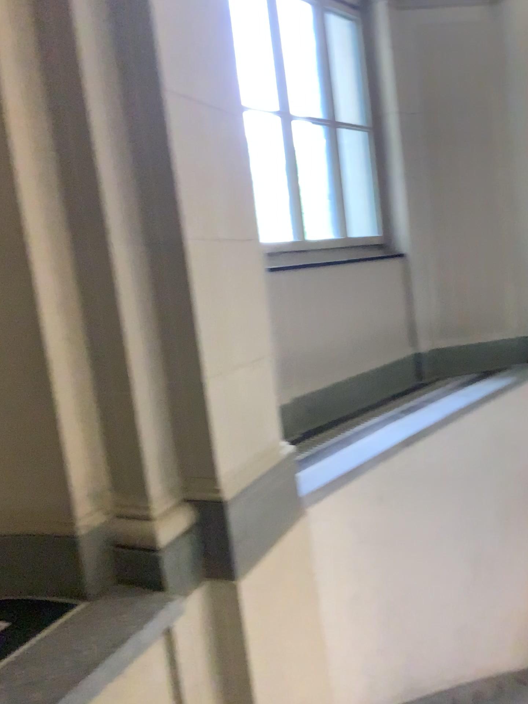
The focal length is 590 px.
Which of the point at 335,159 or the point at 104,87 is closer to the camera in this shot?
the point at 104,87

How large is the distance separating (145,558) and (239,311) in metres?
1.01

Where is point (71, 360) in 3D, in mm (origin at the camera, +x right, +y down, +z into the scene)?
(-682, 30, 2088)

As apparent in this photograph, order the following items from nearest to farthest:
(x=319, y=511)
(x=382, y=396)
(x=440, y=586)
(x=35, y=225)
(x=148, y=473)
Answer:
(x=35, y=225)
(x=148, y=473)
(x=319, y=511)
(x=440, y=586)
(x=382, y=396)

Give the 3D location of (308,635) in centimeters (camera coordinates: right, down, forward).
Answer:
(20, 129, 268)

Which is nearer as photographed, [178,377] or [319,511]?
[178,377]

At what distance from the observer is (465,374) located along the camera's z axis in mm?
4938

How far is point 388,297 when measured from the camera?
4832 mm

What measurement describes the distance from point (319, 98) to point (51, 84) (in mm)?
2784

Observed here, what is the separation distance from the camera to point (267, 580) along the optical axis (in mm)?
2403

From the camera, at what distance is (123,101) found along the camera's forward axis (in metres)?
2.09

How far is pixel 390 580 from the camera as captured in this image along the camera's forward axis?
3.46 metres

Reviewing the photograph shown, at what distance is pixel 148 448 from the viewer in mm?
2127

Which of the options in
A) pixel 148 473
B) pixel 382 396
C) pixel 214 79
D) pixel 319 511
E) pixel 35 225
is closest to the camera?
pixel 35 225

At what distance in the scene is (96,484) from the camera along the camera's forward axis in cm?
216

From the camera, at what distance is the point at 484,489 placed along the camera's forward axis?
174 inches

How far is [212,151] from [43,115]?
0.62 meters

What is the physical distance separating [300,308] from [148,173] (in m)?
2.03

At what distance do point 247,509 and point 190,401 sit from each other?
0.50m

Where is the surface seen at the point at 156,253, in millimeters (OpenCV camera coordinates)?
(-389, -359, 2137)

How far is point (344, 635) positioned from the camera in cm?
306

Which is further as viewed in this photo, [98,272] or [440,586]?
[440,586]

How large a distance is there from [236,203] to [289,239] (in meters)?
1.63
